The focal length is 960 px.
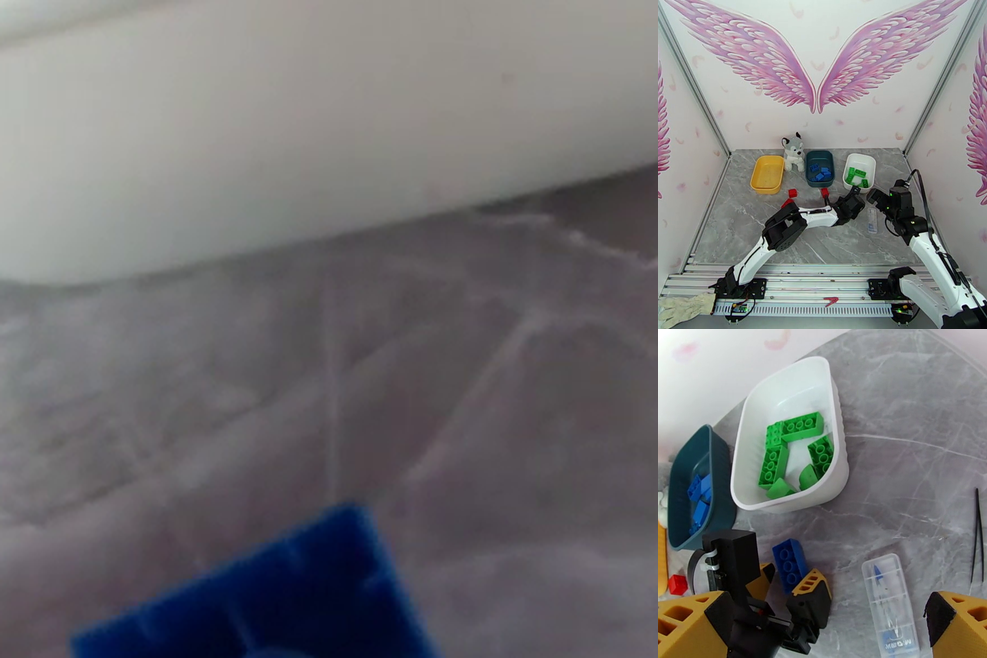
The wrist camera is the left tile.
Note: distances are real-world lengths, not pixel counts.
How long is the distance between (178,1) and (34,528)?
0.07m

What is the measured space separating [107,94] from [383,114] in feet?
0.09

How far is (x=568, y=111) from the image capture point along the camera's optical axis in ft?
0.34

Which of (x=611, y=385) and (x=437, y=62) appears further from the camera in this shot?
(x=611, y=385)

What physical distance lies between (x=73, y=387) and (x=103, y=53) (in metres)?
0.06

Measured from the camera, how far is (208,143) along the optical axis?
96 millimetres

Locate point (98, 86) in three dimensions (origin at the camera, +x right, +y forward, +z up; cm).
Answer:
(-2.1, 8.2, 2.2)

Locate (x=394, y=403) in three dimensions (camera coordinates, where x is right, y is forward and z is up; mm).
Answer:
(8, 118, -9)

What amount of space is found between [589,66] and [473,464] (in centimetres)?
4.9

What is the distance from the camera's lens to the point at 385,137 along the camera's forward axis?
0.329 ft

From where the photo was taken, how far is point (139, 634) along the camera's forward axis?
0.09 meters

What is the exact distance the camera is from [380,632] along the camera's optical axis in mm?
86

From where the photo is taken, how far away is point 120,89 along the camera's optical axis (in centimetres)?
8.3

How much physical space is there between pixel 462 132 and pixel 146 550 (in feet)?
0.20

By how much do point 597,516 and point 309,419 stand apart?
0.123 ft

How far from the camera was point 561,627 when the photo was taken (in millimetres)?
103

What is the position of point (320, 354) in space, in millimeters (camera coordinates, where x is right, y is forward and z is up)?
(-1, 123, -3)

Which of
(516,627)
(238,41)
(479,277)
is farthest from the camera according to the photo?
(479,277)

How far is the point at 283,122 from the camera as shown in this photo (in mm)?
94

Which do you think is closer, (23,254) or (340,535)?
(340,535)

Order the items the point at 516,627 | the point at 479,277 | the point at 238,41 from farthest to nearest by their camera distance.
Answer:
1. the point at 479,277
2. the point at 516,627
3. the point at 238,41

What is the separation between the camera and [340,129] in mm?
98

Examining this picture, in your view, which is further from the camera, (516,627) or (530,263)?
(530,263)
